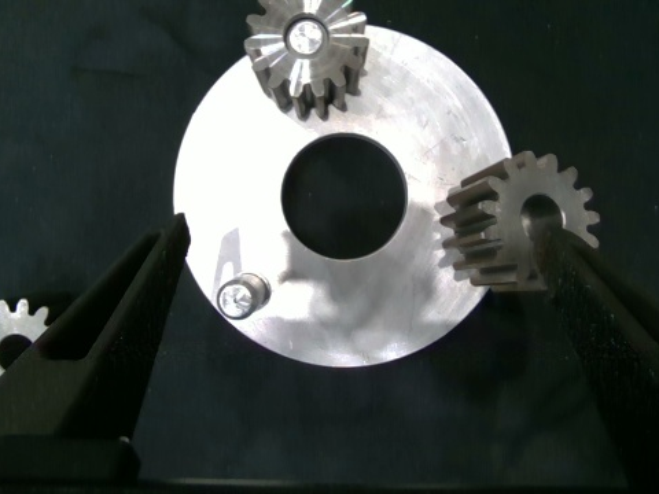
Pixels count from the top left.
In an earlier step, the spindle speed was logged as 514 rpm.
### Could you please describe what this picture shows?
A round, flat plate with a central hole lies on a dark surface with toothed gears on and around it, while two black gripper fingers reach in from the sides.

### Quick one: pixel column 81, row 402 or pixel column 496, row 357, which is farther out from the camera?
Pixel column 496, row 357

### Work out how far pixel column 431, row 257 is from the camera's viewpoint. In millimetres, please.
177 mm

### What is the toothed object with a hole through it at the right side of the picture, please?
A gear

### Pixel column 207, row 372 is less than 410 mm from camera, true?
Yes

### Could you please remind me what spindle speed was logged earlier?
The spindle speed logged earlier was 514 rpm.

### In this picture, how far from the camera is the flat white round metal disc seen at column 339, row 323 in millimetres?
178 mm

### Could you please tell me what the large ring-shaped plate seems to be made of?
Shiny, silvery metal

